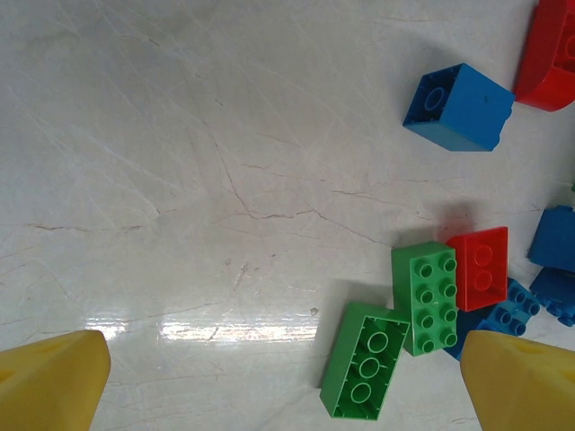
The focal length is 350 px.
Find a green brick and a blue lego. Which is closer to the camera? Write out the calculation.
Green brick: pixel (374, 331), depth ≈ 19.7 cm
Blue lego: pixel (460, 109), depth ≈ 17.7 cm
Compare the depths: 17.7 < 19.7
Closer to the camera: blue lego
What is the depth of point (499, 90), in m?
0.180
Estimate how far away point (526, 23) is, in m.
0.214
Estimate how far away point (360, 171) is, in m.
0.202
